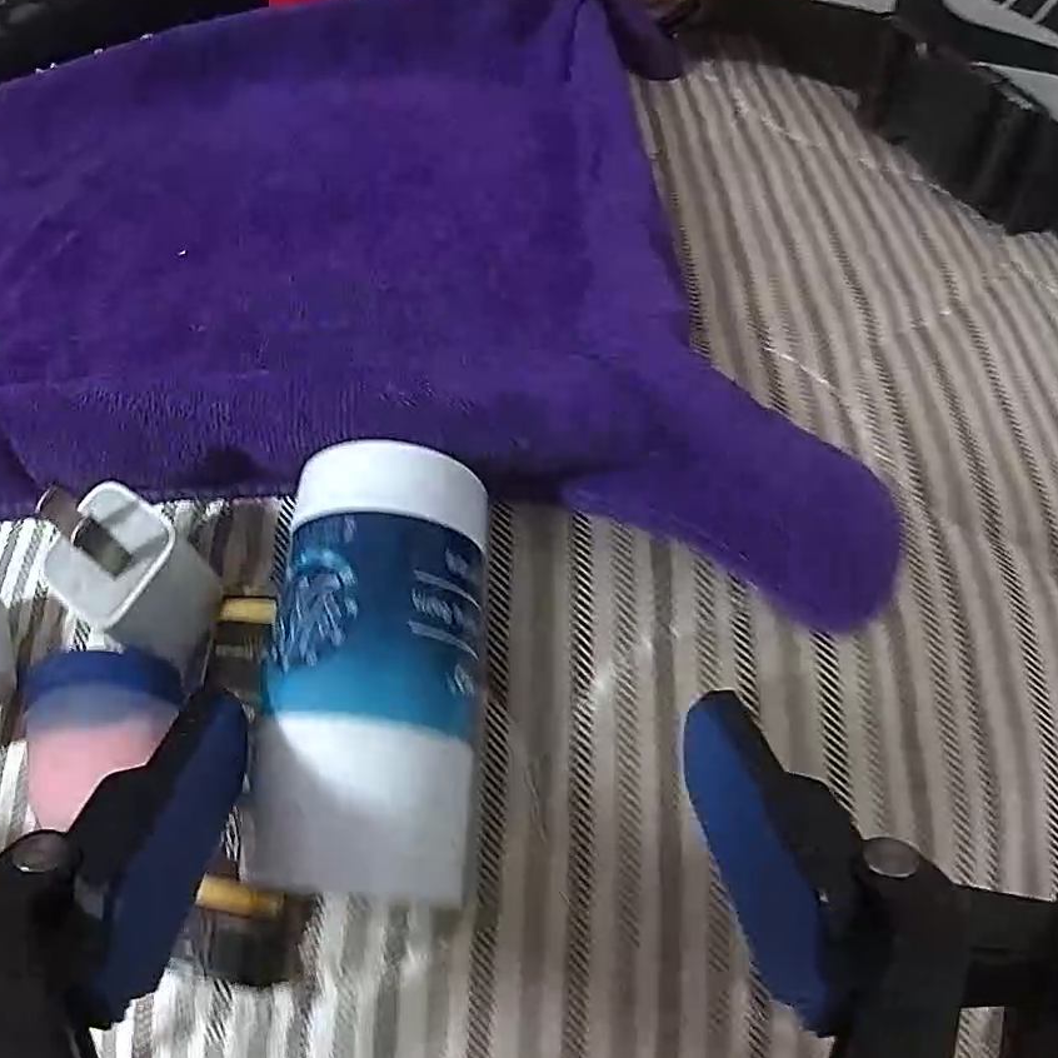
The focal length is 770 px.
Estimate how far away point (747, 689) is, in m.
0.13
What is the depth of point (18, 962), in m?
0.05
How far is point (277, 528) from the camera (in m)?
0.17
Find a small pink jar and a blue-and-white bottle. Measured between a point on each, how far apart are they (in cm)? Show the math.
Small pink jar: pixel (100, 740), depth ≈ 12.6 cm
Blue-and-white bottle: pixel (375, 690), depth ≈ 11.0 cm
Gap in the image plane ≈ 5.7 cm
Depth gap = 12.6 - 11.0 = 1.6 cm
Total distance = sqrt(gap in the image plane^2 + depth gap^2) = sqrt(5.7^2 + 1.6^2) = 5.9 cm
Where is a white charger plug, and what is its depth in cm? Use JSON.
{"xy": [134, 584], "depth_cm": 13.3}
